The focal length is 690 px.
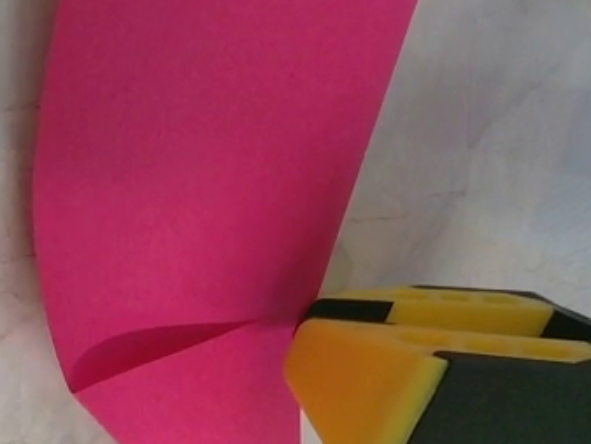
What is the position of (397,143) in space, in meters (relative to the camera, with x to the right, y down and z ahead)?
(0.028, -0.022, 0.200)

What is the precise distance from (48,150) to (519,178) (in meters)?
0.21

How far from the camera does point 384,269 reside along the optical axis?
21.8 centimetres

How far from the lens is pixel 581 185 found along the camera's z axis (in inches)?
13.43

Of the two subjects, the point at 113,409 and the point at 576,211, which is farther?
the point at 576,211

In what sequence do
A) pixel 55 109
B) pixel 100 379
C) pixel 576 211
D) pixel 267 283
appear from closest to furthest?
pixel 55 109
pixel 100 379
pixel 267 283
pixel 576 211

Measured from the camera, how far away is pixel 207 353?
0.516 feet

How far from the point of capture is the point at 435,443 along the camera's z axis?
5.37 inches

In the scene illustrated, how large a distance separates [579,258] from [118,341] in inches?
11.97

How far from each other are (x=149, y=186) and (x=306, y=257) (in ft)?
0.19

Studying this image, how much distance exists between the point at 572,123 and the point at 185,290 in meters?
0.21

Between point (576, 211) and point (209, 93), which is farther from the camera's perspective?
point (576, 211)

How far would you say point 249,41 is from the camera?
0.454 feet

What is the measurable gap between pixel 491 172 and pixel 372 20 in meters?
0.11

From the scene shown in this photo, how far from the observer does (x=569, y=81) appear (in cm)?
28.6

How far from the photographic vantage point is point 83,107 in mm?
114

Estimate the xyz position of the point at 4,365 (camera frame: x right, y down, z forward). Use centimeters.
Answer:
(-5.2, 2.6, 11.7)

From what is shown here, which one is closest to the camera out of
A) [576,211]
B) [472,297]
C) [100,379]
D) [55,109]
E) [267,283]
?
[55,109]

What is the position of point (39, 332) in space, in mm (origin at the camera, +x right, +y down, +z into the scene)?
(-47, 20, 121)

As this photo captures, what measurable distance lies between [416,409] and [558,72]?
0.18m

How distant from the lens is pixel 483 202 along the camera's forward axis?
26.0 cm

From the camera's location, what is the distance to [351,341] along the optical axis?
0.489ft
